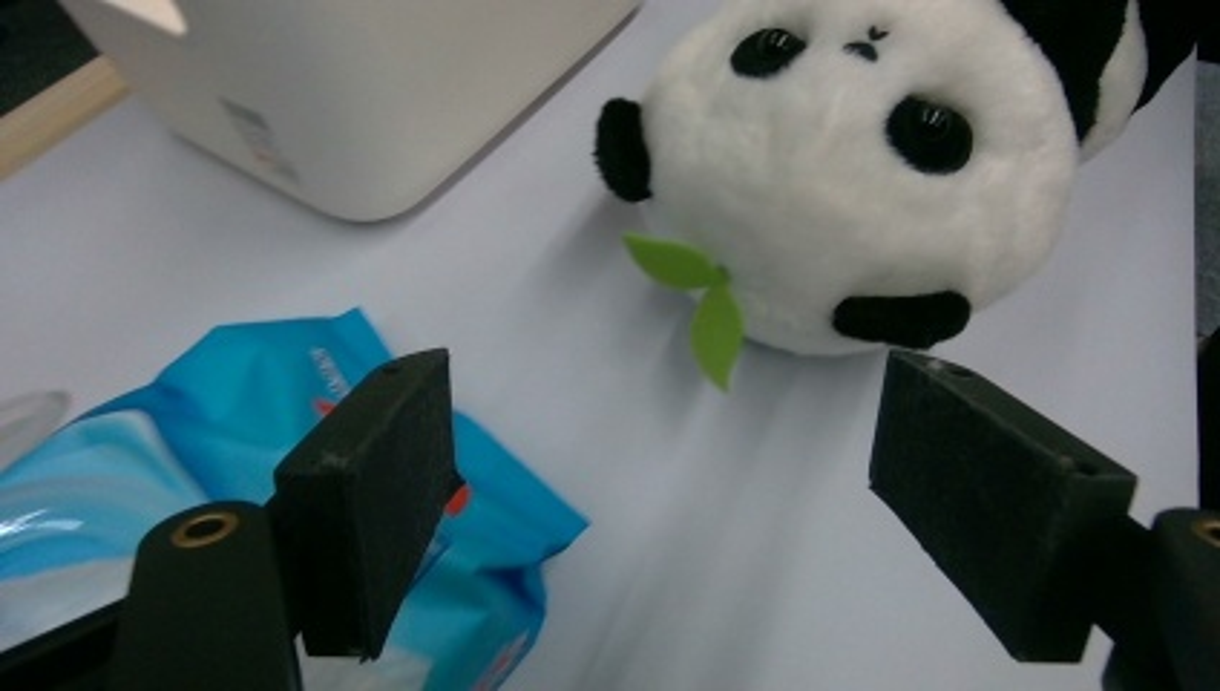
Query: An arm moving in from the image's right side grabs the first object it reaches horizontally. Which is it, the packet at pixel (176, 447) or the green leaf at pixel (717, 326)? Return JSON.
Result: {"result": "the green leaf"}
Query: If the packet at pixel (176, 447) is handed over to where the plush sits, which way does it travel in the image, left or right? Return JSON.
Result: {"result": "right"}
